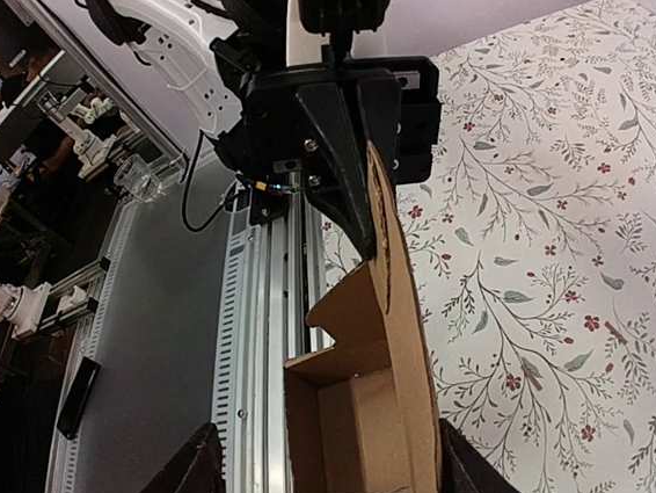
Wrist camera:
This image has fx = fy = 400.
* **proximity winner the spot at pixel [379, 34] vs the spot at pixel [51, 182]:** the spot at pixel [379, 34]
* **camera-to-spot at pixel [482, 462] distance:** 0.071 meters
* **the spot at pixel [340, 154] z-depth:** 0.152 meters
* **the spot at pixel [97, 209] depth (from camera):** 3.243 meters
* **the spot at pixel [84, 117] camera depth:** 1.158 meters
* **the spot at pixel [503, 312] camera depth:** 0.370 meters
